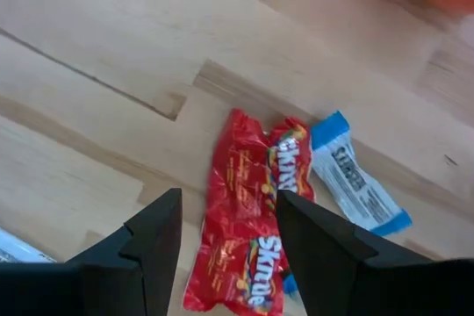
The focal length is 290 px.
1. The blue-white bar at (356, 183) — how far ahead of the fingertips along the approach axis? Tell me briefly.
Roughly 0.063 metres ahead of the tips.
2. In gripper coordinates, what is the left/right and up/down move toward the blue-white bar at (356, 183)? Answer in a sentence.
To center the blue-white bar at (356, 183) on the tool axis, the gripper moves 0.080 metres to the right and 0.022 metres down.
